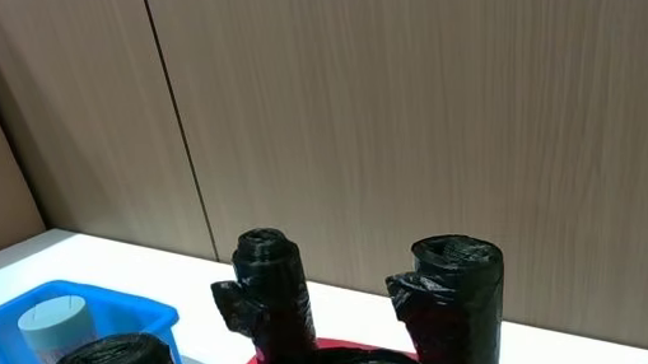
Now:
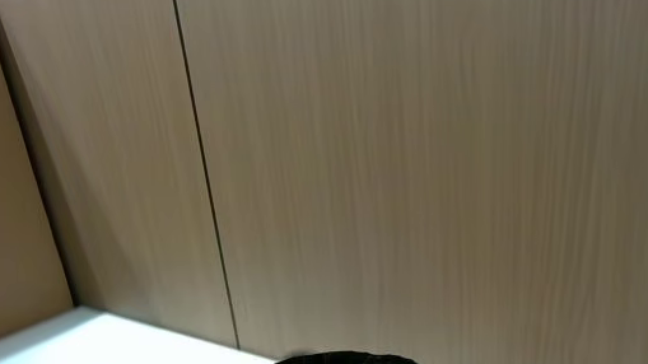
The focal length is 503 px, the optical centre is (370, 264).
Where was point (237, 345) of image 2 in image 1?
[216, 258]
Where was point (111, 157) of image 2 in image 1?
[60, 52]
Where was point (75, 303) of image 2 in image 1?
[47, 227]
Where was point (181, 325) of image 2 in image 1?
[156, 239]
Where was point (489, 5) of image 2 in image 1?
out of view
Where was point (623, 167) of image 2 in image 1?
[638, 1]
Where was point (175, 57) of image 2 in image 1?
out of view
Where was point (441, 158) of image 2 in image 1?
[423, 13]
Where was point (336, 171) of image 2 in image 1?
[306, 43]
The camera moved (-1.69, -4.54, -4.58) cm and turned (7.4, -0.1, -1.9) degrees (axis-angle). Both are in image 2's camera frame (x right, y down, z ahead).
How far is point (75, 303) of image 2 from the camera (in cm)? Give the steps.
Same point in image 1: (47, 227)
Lens distortion: small
Corrected for the turn = (47, 227) rotated by (-7.4, 0.1, 1.9) degrees = (49, 281)
Disparity in x = 49 - 75 = -26 px
Pixels from centre = 49 - 370 = -321 px
Depth = (focal length × move right - pixels from centre × move ahead) / disparity = (503 × (-1.69) - (-321) × (-4.58)) / (-26) = (-850.07 - 1470.18) / (-26) = -2320.25 / (-26) = 89.2 cm
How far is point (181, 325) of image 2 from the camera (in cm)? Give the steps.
Same point in image 1: (156, 239)
Lens distortion: small
Corrected for the turn = (156, 239) rotated by (-7.4, 0.1, 1.9) degrees = (157, 297)
Disparity in y = 297 - 325 = -28 px
Pixels from centre = 297 - 264 = 33 px
Depth = (focal length × move down - pixels from centre × move ahead) / disparity = (503 × (-4.54) - 33 × (-4.58)) / (-28) = (-2283.62 - (-151.14)) / (-28) = -2132.48 / (-28) = 76.2 cm
